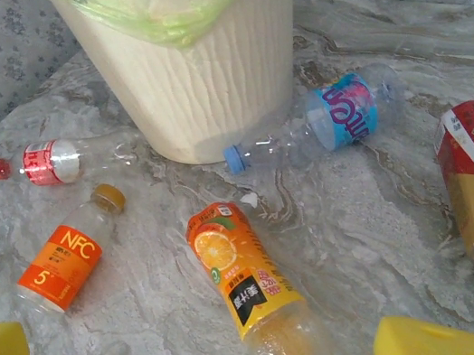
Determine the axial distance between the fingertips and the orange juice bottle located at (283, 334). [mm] 129
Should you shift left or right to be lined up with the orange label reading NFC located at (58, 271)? left
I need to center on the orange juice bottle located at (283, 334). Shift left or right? right
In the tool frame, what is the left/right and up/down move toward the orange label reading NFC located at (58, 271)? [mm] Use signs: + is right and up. -141, -143
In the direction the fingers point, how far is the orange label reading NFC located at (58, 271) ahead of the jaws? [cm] 22.5
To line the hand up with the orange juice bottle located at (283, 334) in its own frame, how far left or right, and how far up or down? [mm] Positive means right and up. 64, -131
